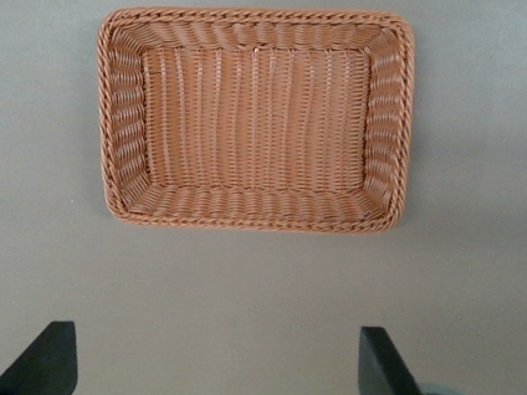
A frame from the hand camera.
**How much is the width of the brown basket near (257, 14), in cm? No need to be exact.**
24 centimeters

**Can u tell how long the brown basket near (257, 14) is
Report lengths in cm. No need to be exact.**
35 centimeters

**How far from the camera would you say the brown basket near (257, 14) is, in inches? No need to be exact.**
20 inches

